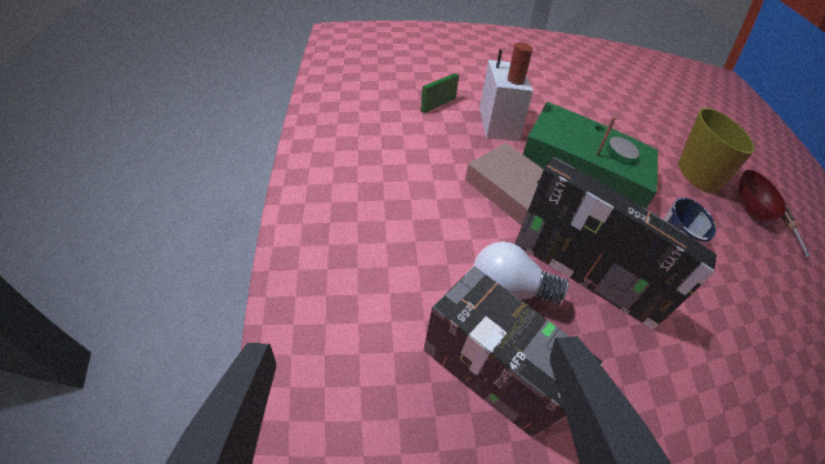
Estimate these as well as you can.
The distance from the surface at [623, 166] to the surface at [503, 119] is 16 cm.
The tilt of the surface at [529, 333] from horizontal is 0 degrees.
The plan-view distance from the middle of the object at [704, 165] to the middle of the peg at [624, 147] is 19 cm.
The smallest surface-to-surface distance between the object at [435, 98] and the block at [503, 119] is 4 cm.
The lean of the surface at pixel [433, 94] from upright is 0 degrees.
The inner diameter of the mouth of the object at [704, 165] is 9 cm.
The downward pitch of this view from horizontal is 51 degrees.
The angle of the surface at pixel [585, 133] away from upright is 90 degrees.
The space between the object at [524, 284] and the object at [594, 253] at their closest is 3 cm.
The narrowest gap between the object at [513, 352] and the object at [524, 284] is 2 cm.
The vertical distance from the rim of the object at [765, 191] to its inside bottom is 3 cm.
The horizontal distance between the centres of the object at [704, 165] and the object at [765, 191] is 11 cm.
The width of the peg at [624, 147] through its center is 4 cm.
